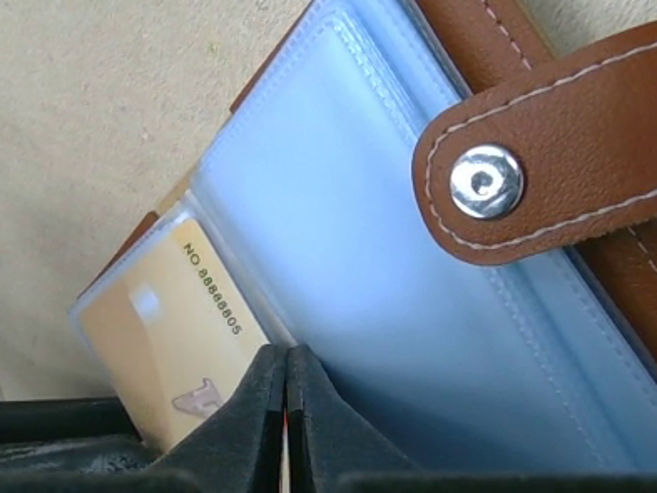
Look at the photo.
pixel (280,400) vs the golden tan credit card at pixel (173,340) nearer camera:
pixel (280,400)
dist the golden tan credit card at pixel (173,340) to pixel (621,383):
4.2 inches
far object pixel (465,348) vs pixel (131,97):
pixel (131,97)
